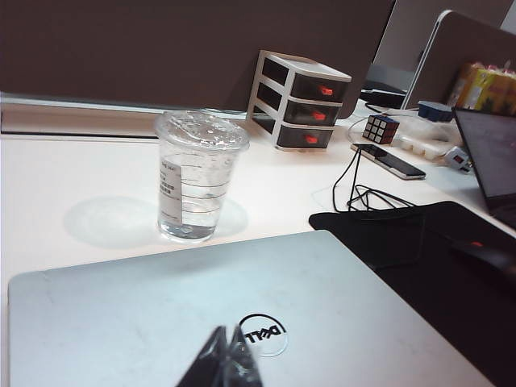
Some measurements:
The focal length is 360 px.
Would the laptop near (130, 322) have a smaller row number than the cup near (201, 145) in an image array where row 0 is the top?
No.
To spot the laptop near (130, 322) near the beginning of an edge-to-edge sweep of the photo, should the sweep begin at the right or left edge?
Left.
